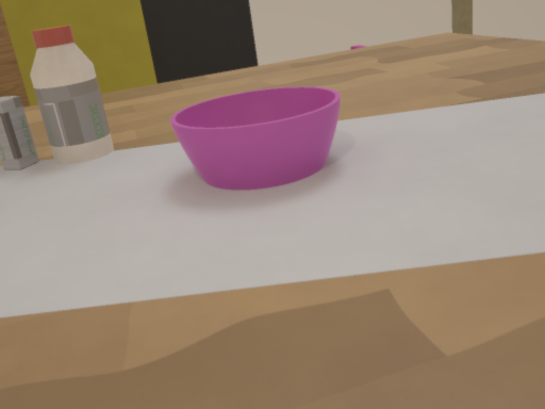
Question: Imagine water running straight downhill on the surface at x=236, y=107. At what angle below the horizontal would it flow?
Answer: Approx. 77 degrees

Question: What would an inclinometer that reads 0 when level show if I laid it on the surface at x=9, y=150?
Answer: Approx. 89 degrees

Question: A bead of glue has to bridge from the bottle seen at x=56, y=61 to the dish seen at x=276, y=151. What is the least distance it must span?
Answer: Approx. 0.107 metres

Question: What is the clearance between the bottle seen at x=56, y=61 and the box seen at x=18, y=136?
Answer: Approx. 0.014 metres

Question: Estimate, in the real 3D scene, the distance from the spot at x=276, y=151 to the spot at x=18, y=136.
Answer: Approx. 0.252 metres

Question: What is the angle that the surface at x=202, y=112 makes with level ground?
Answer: Approx. 79 degrees

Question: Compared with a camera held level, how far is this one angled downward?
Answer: Approx. 21 degrees

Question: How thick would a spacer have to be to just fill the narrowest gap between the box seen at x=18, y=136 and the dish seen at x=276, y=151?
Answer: Approx. 0.163 metres

